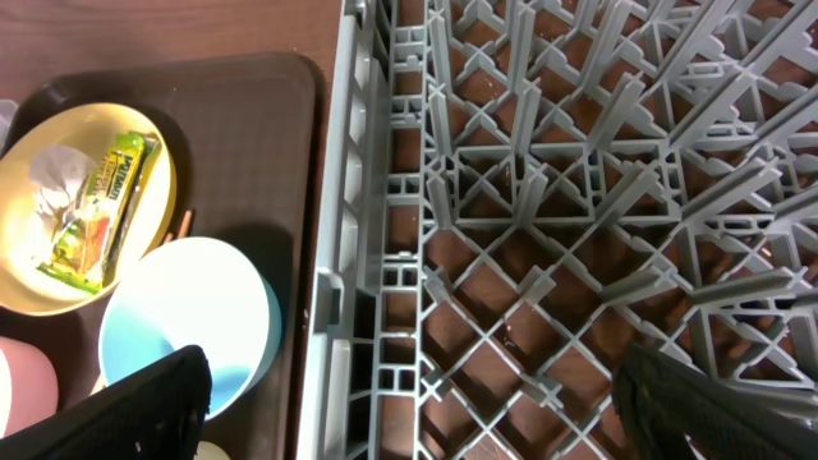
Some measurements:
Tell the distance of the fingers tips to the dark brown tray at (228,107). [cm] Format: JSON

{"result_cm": 34.3}

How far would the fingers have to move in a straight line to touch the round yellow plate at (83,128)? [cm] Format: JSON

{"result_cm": 41.4}

